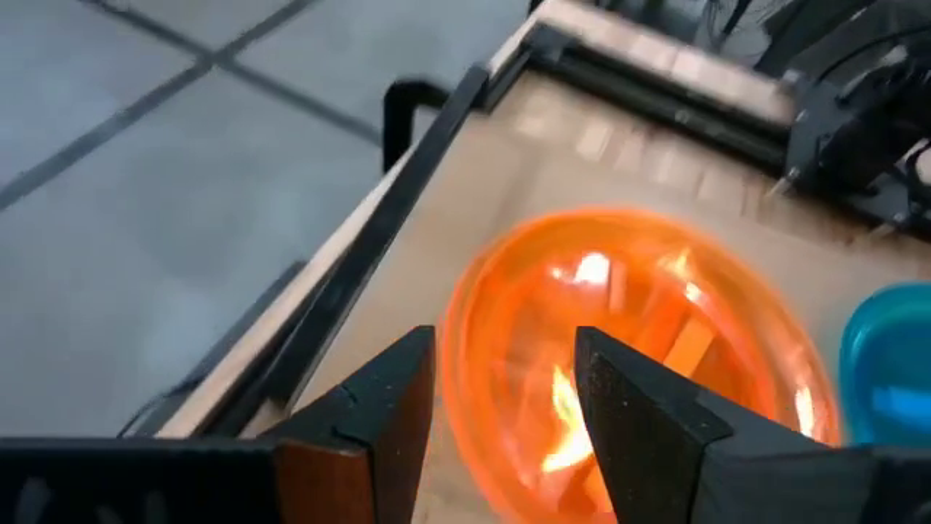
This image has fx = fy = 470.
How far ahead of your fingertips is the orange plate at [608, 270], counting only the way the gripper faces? Around 117 mm forward.
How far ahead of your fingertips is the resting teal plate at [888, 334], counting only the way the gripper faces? Around 103 mm forward.
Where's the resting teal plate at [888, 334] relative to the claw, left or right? Confirmed: right.
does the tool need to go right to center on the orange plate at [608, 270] Yes
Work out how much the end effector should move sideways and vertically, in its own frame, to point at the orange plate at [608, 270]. Go 57 mm right and 24 mm down.
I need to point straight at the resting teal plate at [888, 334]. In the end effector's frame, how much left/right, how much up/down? It's 191 mm right and 52 mm down.
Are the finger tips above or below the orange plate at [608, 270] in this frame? In the frame, the finger tips are below the orange plate at [608, 270].
